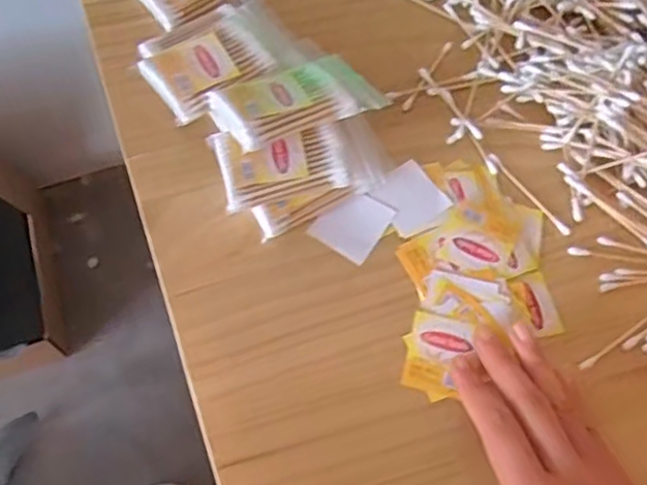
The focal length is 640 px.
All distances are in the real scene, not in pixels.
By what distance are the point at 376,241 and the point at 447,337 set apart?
0.072 meters

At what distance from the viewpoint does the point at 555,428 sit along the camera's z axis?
12.01 inches

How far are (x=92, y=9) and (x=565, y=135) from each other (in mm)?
344

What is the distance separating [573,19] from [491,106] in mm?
108

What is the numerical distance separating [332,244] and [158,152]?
0.130 meters

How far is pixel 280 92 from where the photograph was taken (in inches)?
15.06

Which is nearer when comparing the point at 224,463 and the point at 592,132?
the point at 224,463

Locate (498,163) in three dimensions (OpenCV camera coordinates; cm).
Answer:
(11.4, -5.1, 41.7)

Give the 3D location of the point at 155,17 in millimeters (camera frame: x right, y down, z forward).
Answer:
(-120, -161, 457)

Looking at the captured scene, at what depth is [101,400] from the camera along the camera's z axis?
838 millimetres

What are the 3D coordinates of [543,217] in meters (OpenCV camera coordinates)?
(0.137, -0.016, 0.400)

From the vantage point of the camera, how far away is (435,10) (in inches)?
18.76

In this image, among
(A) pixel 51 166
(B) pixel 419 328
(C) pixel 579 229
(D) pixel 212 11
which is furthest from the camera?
(A) pixel 51 166

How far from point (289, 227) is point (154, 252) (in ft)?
0.266

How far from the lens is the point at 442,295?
36.7 cm

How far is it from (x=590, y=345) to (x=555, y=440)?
8.0 cm

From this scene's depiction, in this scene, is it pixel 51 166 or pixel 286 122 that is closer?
pixel 286 122

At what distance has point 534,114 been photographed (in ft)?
1.423

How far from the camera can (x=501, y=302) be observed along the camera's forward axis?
0.365m

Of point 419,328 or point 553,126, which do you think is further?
point 553,126

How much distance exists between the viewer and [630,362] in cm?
35.9

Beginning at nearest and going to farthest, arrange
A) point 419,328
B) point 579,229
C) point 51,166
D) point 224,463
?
point 224,463 → point 419,328 → point 579,229 → point 51,166

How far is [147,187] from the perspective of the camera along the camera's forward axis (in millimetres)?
400
